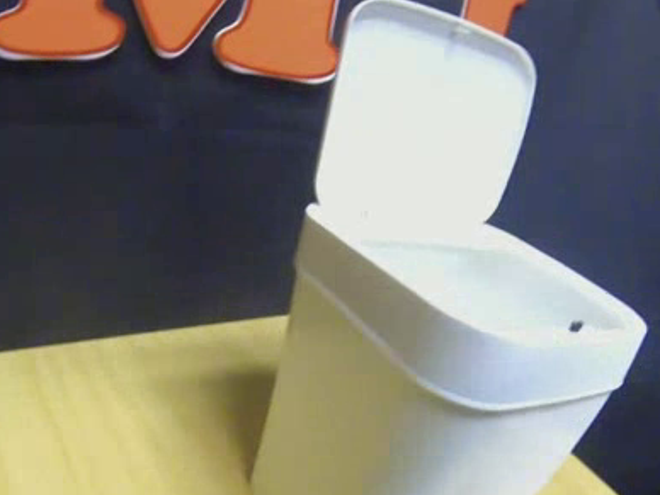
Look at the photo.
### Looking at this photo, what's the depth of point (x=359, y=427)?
0.323 m.

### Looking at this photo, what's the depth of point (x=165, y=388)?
0.586 m.

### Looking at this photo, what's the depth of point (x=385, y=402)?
0.304 m.

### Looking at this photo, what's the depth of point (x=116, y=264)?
0.547 m.

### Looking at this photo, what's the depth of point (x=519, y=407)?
0.301 m.

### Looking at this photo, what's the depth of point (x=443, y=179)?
0.455 m.

